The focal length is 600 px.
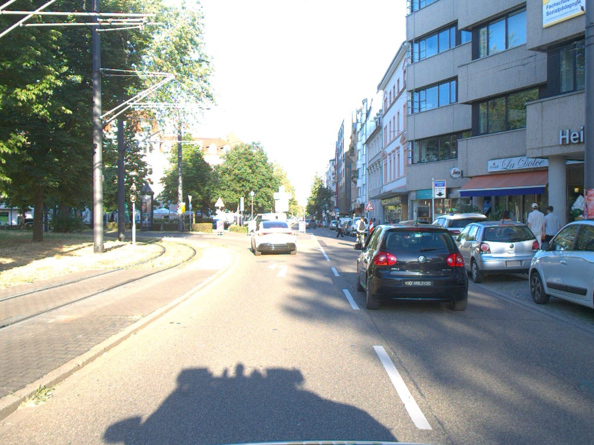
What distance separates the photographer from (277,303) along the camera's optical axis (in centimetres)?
1108

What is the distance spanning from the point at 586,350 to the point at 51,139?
21818mm

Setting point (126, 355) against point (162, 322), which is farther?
point (162, 322)

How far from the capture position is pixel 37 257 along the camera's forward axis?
2020 cm

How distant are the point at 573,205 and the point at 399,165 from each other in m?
33.4

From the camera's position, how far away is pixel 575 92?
20.8 m

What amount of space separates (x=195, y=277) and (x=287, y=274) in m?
2.71

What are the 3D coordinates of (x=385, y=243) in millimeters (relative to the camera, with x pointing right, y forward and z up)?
(1445, 9735, -321)

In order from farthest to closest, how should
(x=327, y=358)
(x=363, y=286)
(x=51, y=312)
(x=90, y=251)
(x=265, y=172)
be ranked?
(x=265, y=172)
(x=90, y=251)
(x=363, y=286)
(x=51, y=312)
(x=327, y=358)

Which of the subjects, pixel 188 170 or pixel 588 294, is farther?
pixel 188 170

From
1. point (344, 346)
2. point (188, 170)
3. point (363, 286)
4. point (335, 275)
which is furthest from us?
point (188, 170)

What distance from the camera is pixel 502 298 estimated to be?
467 inches

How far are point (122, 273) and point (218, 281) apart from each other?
3.22 metres

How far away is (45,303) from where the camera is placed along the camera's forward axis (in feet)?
35.6

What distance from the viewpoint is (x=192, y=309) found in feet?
34.2

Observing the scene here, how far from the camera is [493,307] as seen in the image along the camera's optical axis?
10695 millimetres

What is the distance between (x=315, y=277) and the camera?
15937 millimetres

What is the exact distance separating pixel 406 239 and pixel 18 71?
528 inches

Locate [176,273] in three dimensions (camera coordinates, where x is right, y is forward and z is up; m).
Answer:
(-3.33, 16.66, -1.36)

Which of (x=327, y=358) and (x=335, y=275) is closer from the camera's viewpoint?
(x=327, y=358)

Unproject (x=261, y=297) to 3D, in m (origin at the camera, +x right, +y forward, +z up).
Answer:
(-0.71, 12.09, -1.44)

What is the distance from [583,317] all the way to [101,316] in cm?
763

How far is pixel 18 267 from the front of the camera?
1675 cm
